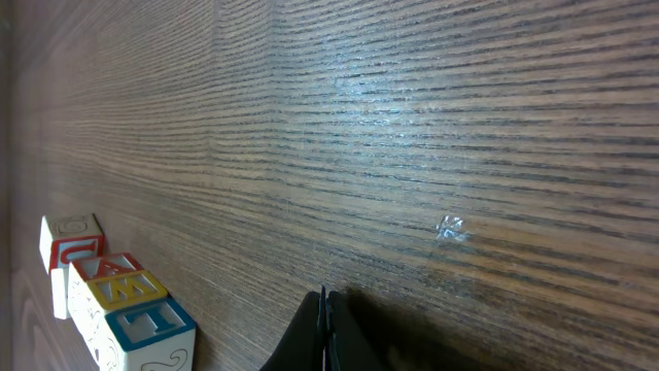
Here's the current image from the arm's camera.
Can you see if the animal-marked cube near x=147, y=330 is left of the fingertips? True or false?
true
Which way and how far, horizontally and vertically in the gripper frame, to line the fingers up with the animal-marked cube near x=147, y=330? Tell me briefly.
You'd move 7.8 cm left and 4.6 cm down.
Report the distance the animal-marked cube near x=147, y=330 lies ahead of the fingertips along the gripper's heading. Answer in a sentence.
Measured along the approach axis, the fingertips are short of the animal-marked cube near x=147, y=330 by 3.2 cm.
